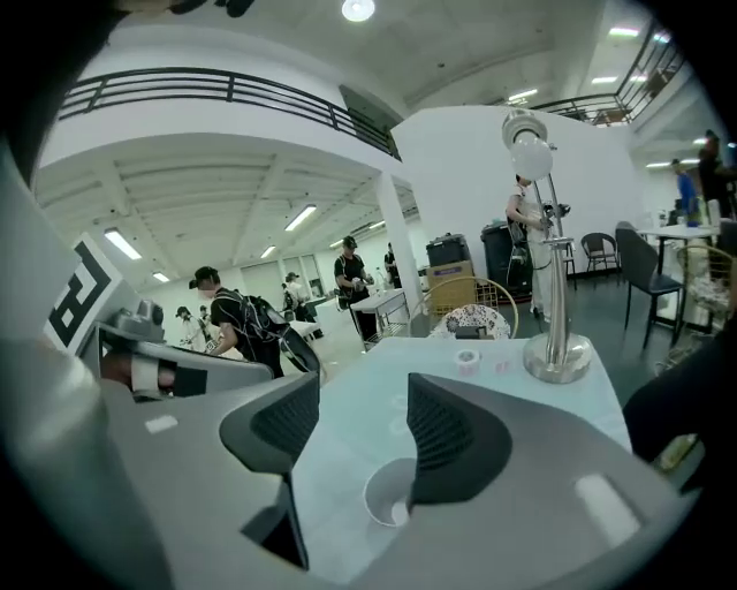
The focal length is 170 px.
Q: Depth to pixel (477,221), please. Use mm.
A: Roughly 2353mm.
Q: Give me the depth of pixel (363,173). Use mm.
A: Depth: 2360mm.
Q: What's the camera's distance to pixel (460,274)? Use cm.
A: It's 206.8cm away.
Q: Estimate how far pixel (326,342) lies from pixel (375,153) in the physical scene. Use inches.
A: ~137.4in
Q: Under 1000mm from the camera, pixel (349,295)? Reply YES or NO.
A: NO
